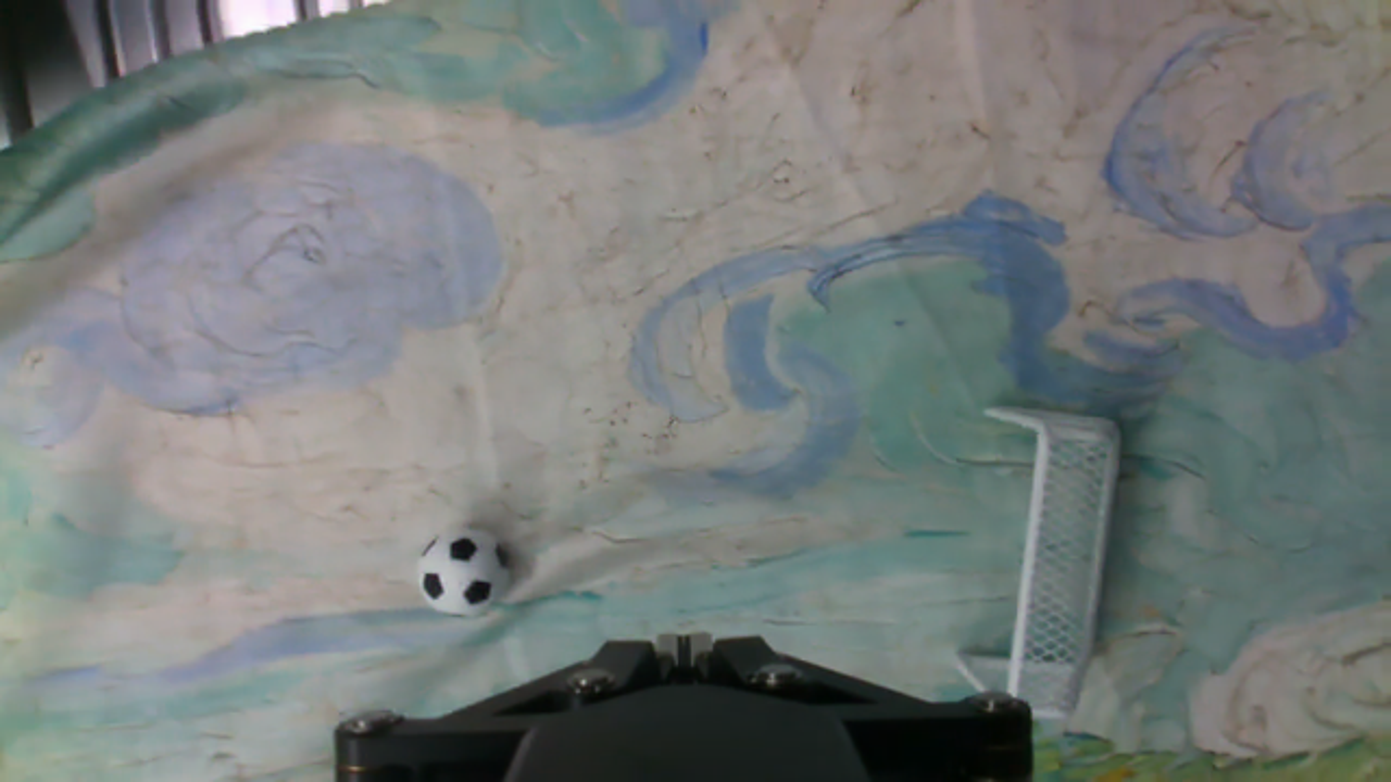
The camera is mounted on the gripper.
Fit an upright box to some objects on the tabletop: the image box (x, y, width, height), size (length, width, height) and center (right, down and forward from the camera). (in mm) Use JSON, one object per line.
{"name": "white toy soccer goal", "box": [961, 408, 158, 311], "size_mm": [126, 58, 64], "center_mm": [140, 67, 390]}
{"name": "small soccer ball", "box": [417, 528, 94, 89], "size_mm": [33, 33, 30], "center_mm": [-90, 71, 393]}

